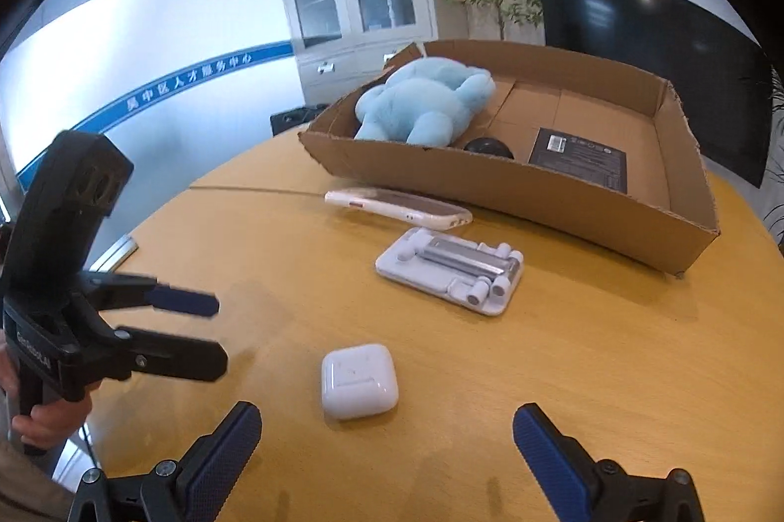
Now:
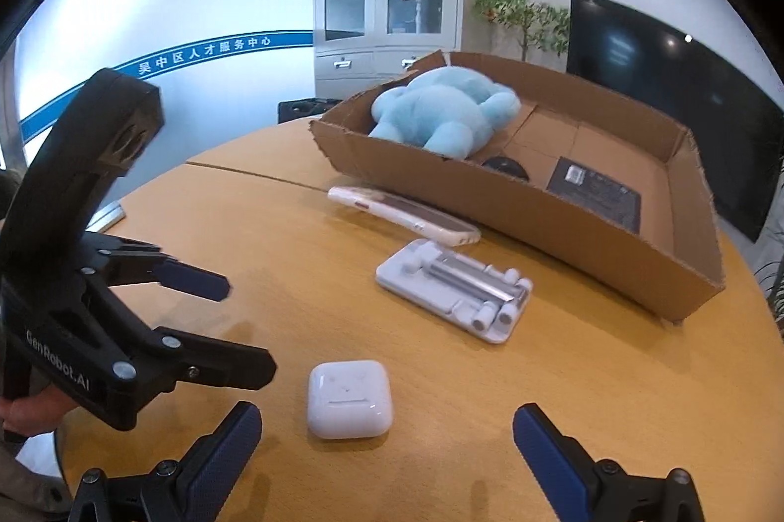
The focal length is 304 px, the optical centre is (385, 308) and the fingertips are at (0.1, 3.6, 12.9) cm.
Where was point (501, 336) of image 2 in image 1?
[498, 308]
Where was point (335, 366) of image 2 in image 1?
[342, 352]
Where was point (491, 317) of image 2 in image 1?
[485, 291]
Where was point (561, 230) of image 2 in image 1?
[547, 199]
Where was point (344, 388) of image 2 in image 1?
[351, 371]
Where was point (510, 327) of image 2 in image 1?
[505, 298]
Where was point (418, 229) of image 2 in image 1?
[409, 218]
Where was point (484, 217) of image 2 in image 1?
[473, 198]
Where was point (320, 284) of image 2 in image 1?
[325, 281]
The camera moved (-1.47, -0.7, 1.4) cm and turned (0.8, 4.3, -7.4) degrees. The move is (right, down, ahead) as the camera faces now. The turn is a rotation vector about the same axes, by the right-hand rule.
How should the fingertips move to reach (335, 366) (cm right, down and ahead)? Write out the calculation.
In image 1: (342, 352)
Lens distortion: small
Without the rotation = (342, 352) rotated by (-0.8, -4.3, 7.4) degrees = (313, 349)
Disparity in x = 313 − 335 = -22 px
Pixels from centre = 313 − 385 = -72 px
Depth = (focal length × move right − pixels from centre × move ahead) ÷ disparity = (304 × (-1.47) − (-72) × 1.4) ÷ (-22) = (-446.88 − (-100.8)) ÷ (-22) = -346.08 ÷ (-22) = 15.7 cm
Right of the camera = (x − centre x) × depth ÷ focal length = (335 − 385) × 15.7 ÷ 304 = -2.6 cm
Down from the camera = (y − centre y) × depth ÷ focal length = (366 − 308) × 15.7 ÷ 304 = 3.0 cm
From the fingertips = (right, down, depth) − fingertips = (-2.6, 3.0, 15.7) − (0.1, 3.6, 12.9) = (-2.7, -0.6, 2.8) cm
Between the fingers? no
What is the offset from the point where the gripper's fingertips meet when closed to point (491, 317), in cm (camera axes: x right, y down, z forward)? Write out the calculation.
In image 1: (485, 291)
Lens distortion: small
Without the rotation = (485, 291) rotated by (-0.8, -4.3, 7.4) degrees = (461, 307)
Disparity in x = 461 − 491 = -30 px
Pixels from centre = 461 − 385 = 76 px
Depth = (focal length × move right − pixels from centre × move ahead) ÷ disparity = (304 × (-1.47) − 76 × 1.4) ÷ (-30) = (-446.88 − 106.4) ÷ (-30) = -553.28 ÷ (-30) = 18.4 cm
Right of the camera ≈ 6.7 cm
Down from the camera ≈ 0.6 cm
From the fingertips = (right, down, depth) − fingertips = (6.7, 0.6, 18.4) − (0.1, 3.6, 12.9) = (6.6, -3.0, 5.5) cm
Between the fingers? no
